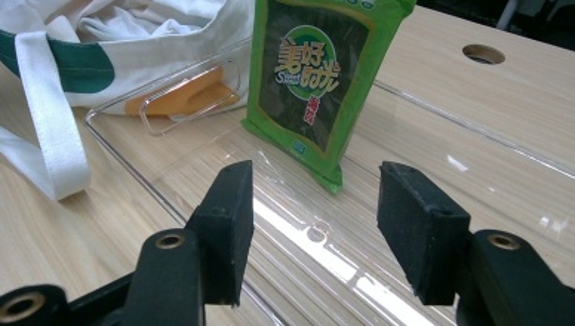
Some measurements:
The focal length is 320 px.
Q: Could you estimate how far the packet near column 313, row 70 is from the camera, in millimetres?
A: about 222 mm
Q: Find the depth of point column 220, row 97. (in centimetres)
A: about 29.7 cm
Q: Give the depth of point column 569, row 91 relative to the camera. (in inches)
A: about 13.4 in
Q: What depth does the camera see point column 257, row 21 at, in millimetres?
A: about 238 mm
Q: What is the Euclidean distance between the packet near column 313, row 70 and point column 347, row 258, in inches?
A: about 5.1 in
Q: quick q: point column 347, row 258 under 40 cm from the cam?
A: yes
